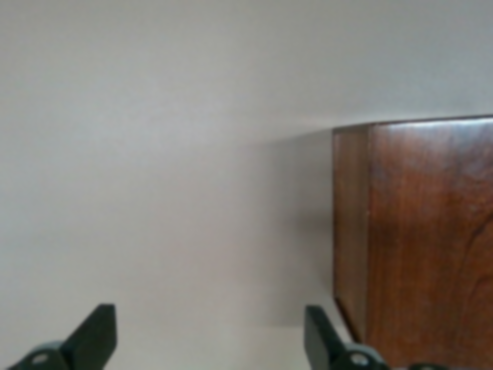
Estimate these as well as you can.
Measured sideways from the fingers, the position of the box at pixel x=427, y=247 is 10.5 in to the right.
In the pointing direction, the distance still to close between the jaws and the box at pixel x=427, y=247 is 9.8 in.
